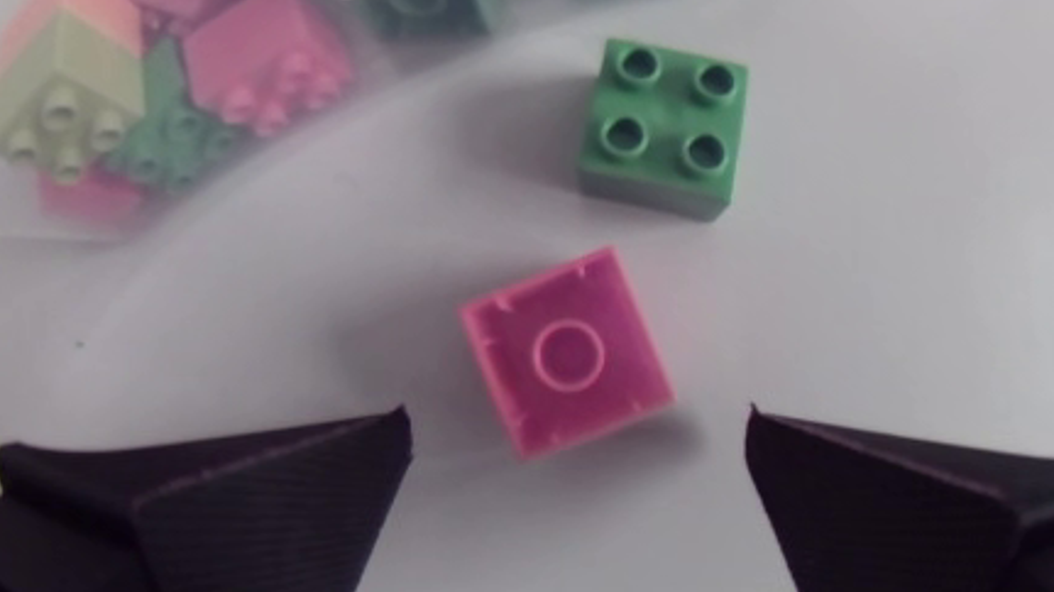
Input: How wide does the hand have to open to take the pink brick @ (558,333)? Tell me briefly.
Output: Just about 3.1 cm.
